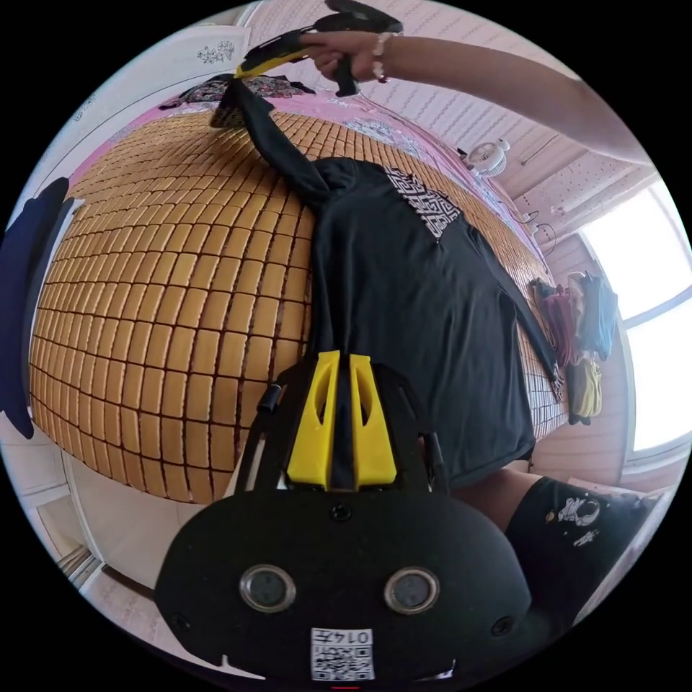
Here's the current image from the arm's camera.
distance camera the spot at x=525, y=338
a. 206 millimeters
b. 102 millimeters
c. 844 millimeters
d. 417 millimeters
d
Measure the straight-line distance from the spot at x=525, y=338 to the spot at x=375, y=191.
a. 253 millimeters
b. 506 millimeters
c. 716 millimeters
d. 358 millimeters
b
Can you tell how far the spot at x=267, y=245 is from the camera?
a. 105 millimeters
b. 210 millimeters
b
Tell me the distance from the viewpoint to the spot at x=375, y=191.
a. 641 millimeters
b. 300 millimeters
b
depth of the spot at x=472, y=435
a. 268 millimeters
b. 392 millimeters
a
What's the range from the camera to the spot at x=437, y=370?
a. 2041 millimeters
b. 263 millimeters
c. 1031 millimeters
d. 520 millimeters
b
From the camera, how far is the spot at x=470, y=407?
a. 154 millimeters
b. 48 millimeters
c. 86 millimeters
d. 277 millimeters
d
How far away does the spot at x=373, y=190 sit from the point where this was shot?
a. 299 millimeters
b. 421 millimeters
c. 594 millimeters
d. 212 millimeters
a
